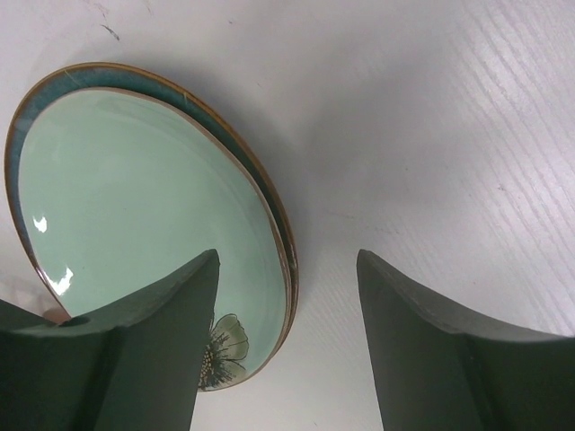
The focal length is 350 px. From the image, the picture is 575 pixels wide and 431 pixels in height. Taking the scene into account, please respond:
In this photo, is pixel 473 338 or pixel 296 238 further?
pixel 296 238

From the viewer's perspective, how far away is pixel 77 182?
0.224 meters

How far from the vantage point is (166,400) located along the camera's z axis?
90mm

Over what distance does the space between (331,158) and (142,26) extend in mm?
129

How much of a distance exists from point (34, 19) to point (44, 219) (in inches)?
5.07

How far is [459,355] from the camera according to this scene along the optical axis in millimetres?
60

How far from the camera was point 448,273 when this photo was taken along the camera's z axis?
183 millimetres

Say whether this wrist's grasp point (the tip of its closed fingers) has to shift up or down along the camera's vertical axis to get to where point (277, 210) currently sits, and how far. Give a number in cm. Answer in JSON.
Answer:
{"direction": "up", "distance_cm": 2.2}

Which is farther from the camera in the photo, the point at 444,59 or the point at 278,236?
the point at 278,236

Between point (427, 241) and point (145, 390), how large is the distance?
149mm

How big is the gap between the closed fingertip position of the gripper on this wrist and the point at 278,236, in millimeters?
30

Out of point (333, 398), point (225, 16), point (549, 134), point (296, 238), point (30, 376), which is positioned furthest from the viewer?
point (333, 398)

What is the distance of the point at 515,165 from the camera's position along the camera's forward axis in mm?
154

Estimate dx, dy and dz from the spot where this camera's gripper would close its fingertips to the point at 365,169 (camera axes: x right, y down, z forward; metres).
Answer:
(0.040, -0.043, 0.029)

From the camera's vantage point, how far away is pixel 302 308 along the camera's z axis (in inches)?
8.87

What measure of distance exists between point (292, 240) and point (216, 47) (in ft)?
0.355

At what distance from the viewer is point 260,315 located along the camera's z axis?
21.0 cm

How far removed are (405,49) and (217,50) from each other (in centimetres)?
9.4

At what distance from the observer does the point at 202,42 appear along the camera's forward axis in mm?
184

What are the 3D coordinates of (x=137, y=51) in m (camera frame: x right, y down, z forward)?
(-0.087, -0.096, 0.199)

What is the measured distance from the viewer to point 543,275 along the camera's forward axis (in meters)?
0.167

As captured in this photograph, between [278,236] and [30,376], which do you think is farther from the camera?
[278,236]

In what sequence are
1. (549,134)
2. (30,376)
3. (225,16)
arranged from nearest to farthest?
(30,376)
(549,134)
(225,16)

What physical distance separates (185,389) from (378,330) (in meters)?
0.064

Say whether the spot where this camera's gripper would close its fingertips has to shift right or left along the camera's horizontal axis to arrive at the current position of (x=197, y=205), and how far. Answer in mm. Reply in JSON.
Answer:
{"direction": "left", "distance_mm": 51}

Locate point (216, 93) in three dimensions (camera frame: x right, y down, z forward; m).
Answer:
(-0.039, -0.069, 0.191)

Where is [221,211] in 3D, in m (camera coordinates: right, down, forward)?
(-0.037, -0.005, 0.195)
